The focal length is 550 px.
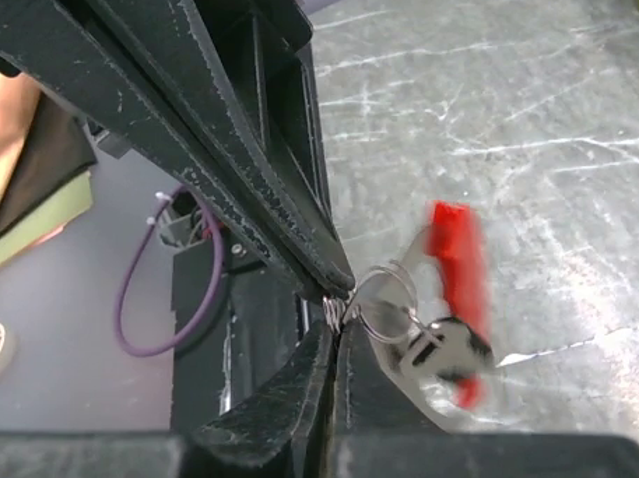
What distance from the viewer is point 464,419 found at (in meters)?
0.347

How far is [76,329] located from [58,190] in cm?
23.0

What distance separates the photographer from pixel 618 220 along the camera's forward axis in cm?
37.4

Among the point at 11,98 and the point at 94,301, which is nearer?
the point at 94,301

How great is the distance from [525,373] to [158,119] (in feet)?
0.989

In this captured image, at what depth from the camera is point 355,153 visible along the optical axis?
1.731 feet

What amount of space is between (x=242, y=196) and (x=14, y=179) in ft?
2.476

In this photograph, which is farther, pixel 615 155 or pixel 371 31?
pixel 371 31

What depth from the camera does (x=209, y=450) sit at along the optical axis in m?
0.039

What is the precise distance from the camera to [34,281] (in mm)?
632

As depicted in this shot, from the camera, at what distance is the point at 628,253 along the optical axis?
35.9cm

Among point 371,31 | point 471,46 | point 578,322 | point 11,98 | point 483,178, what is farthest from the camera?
point 11,98

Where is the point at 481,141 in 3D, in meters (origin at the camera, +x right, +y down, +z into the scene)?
(0.139, -0.083, 0.467)

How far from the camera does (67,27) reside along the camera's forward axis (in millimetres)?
118

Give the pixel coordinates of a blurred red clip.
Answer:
[459,274]

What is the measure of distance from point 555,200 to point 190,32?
0.352m

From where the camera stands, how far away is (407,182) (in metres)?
0.479

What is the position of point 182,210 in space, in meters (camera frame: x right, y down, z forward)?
(-0.140, -0.029, 0.575)
